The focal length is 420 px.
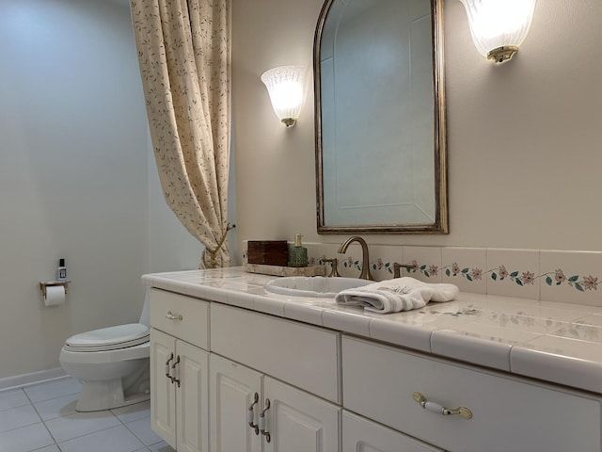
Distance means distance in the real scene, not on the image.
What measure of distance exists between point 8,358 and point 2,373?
9 centimetres

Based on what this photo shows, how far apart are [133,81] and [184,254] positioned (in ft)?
4.74

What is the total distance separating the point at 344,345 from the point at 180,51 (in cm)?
170

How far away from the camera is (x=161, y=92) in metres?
2.01

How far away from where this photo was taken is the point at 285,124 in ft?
6.66

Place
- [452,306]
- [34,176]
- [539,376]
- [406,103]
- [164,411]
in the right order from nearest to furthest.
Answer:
[539,376] → [452,306] → [406,103] → [164,411] → [34,176]

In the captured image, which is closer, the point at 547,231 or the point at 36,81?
the point at 547,231

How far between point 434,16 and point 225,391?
1445mm

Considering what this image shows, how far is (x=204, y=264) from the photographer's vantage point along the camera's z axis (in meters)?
2.22

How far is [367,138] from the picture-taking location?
168 cm

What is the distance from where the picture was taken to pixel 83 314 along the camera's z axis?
3006mm

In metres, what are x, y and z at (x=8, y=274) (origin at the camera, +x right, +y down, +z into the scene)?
(-1.88, 0.31, 2.72)

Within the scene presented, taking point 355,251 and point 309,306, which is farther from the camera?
point 355,251

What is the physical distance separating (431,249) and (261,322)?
24.7 inches

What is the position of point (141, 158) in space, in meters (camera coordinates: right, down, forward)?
(-1.24, -0.52, 3.30)

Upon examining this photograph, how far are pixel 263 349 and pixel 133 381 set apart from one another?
171 centimetres

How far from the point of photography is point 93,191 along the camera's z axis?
305 centimetres

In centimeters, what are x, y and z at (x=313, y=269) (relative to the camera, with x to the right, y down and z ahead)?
(5, 18, 176)

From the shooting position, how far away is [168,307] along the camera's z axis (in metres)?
1.76

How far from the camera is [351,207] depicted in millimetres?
1739

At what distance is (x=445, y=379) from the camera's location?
0.82 metres

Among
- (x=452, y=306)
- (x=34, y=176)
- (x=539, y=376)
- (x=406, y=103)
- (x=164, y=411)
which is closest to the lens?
(x=539, y=376)

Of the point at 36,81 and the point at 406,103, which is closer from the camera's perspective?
the point at 406,103
